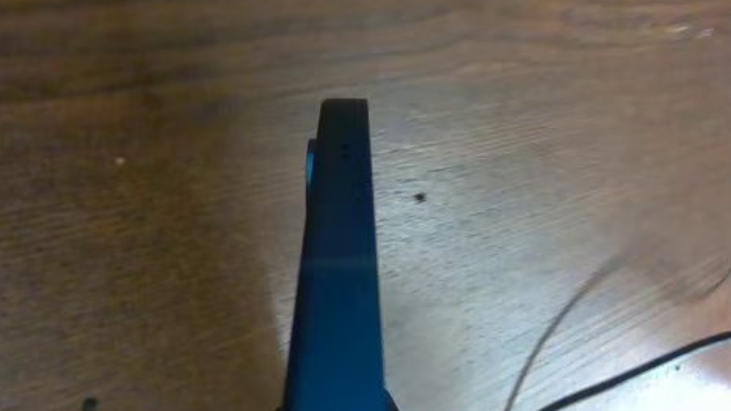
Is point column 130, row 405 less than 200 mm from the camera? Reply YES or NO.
YES
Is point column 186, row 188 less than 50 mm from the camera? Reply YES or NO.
NO
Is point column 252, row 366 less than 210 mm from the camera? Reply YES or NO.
YES
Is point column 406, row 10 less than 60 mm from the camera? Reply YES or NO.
NO
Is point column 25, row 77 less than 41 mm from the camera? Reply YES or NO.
NO
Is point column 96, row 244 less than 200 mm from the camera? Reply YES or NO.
YES
